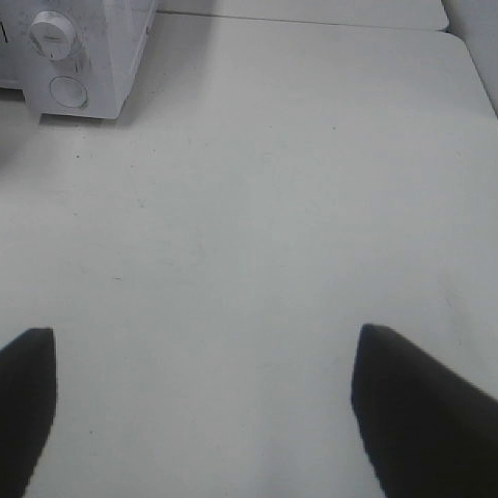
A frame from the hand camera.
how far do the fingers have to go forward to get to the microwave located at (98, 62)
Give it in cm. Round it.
approximately 40 cm

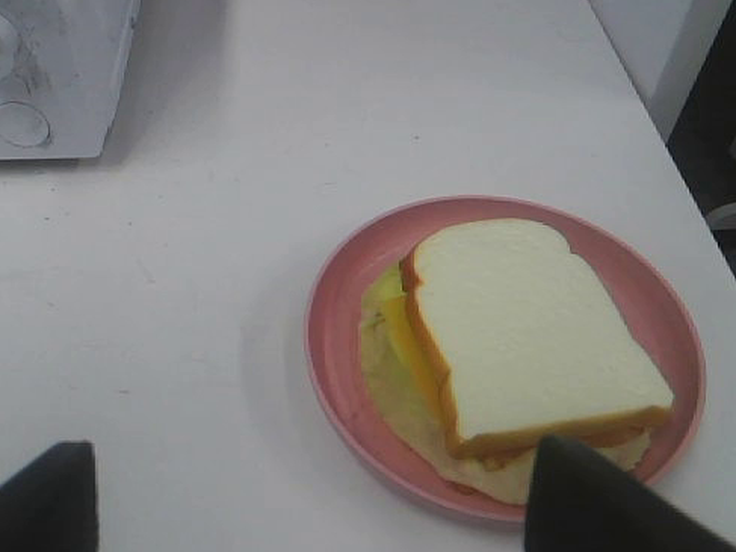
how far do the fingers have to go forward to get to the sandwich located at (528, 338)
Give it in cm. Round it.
approximately 24 cm

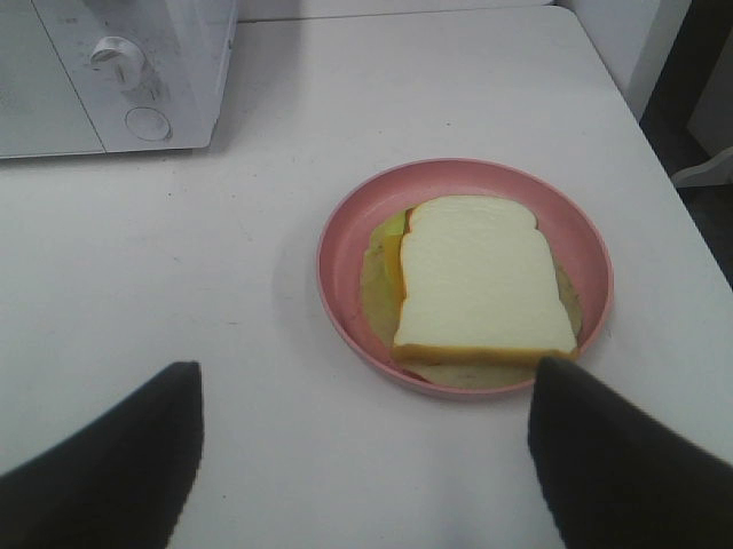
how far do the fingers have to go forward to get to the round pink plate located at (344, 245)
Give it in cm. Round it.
approximately 32 cm

